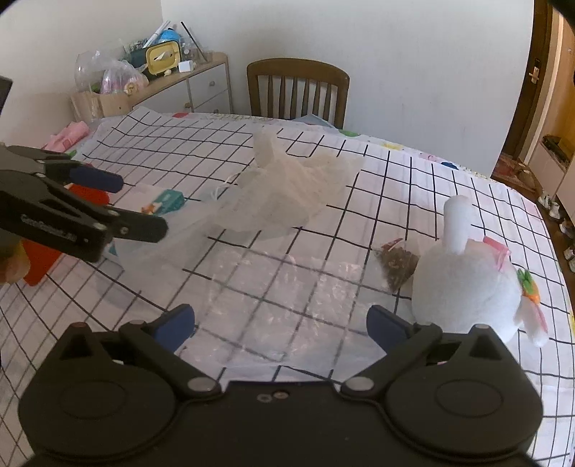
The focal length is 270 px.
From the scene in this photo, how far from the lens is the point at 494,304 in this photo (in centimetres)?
13.5

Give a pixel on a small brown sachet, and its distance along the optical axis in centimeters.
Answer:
(395,262), 24.5 centimeters

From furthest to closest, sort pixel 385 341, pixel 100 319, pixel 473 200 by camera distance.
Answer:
pixel 473 200 > pixel 100 319 > pixel 385 341

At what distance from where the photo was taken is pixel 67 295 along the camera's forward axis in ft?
0.745

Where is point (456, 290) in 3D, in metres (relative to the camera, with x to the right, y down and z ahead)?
(0.120, 0.031, 0.154)

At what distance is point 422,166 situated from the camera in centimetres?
37.3

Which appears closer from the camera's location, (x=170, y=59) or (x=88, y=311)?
(x=88, y=311)

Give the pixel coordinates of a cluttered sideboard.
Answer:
(162, 86)

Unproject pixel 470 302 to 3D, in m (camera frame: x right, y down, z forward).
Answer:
(0.127, 0.038, 0.145)

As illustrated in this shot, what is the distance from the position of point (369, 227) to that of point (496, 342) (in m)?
0.228

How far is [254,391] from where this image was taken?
55 millimetres

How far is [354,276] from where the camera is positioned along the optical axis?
0.244 m

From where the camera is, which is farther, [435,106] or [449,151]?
[449,151]

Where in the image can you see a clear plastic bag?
(284, 287)

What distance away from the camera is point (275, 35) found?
850 millimetres

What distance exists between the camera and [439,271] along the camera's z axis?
6.71 inches

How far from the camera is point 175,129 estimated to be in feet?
1.578

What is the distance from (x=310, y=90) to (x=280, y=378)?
105.3cm

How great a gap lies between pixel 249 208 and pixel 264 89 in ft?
3.270

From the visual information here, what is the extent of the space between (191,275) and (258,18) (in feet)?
3.660
